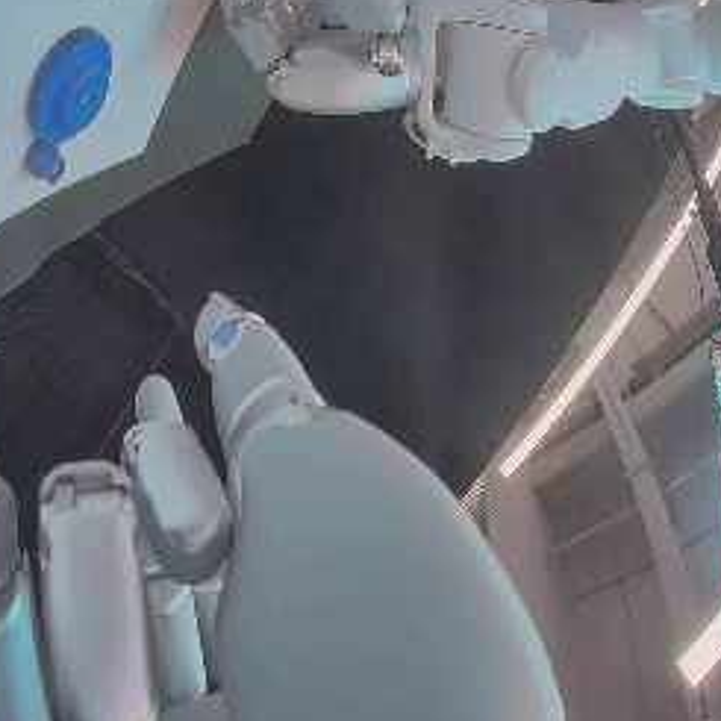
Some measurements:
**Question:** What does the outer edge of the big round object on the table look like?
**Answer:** It is ringed with many small, evenly spaced teeth.

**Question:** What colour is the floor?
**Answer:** Very dark grey, nearly black

**Question:** Does the spot at (107, 60) sit beyond the 29 cm mark from the camera? Yes or no?
**Answer:** No.

**Question:** What depth does the camera see the gear seen at (66, 80) at (centimetres)?
**Answer:** 17

**Question:** Need depth of the spot at (66, 157) from the camera. Measure in centimetres.
**Answer:** 24

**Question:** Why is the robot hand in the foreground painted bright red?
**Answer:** It isn't red; the hand in the foreground is grey.

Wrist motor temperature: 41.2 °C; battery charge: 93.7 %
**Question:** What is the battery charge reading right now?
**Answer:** 93.7 %

**Question:** How far back from the spot at (75, 122) is the spot at (89, 142) along the optical axis (centimetres)?
**Answer:** 6

